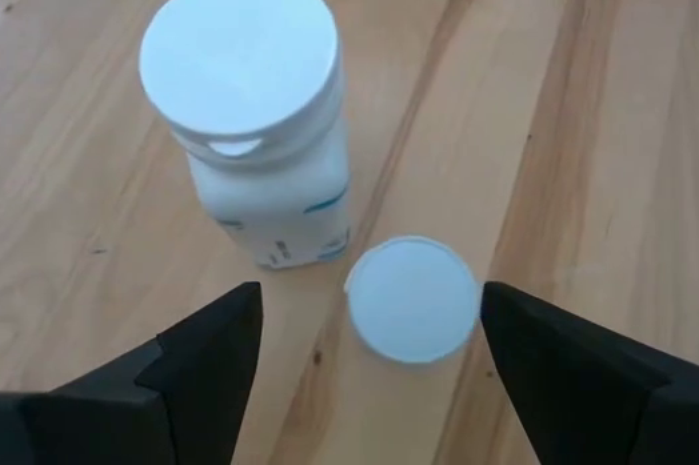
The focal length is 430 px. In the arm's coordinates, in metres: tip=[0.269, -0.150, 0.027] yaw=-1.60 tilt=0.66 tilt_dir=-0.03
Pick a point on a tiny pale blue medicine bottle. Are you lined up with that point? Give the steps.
Tiny pale blue medicine bottle: pixel (411, 301)
Going straight down, the gripper lands at: (367, 304)
Error right in the image ≈ 0.006 m
Error up in the image ≈ -0.003 m
Image right, in the arm's axes = (cos(yaw), sin(yaw)) = (cos(-1.60), sin(-1.60)) = (-0.029, -1.000)
Image up, in the arm's axes = (-sin(yaw), cos(yaw)) = (1.000, -0.029)
Move = error right × image right + error up × image up = 0.006 × (-0.029, -1.000) + (-0.003) × (1.000, -0.029) = (-0.003, -0.006) m
New position = tip + move = (0.269, -0.150) + (-0.003, -0.006) = (0.266, -0.156) m
Distance to move = √((-0.003)² + (-0.006)²) = 0.007 m
Lined up (within 0.02 m)? 0.007 < 0.02, so yes
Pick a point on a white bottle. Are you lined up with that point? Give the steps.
White bottle: pixel (252, 119)
Going straight down, the gripper lands at: (367, 304)
Error right in the image ≈ -0.023 m
Error up in the image ≈ 0.026 m
Image right, in the arm's axes = (cos(yaw), sin(yaw)) = (cos(-1.60), sin(-1.60)) = (-0.029, -1.000)
Image up, in the arm's axes = (-sin(yaw), cos(yaw)) = (1.000, -0.029)
Move = error right × image right + error up × image up = -0.023 × (-0.029, -1.000) + 0.026 × (1.000, -0.029) = (0.027, 0.022) m
New position = tip + move = (0.269, -0.150) + (0.027, 0.022) = (0.296, -0.128) m
Distance to move = √(0.027² + 0.022²) = 0.035 m
Lined up (within 0.02 m)? 0.035 ≥ 0.02, so no
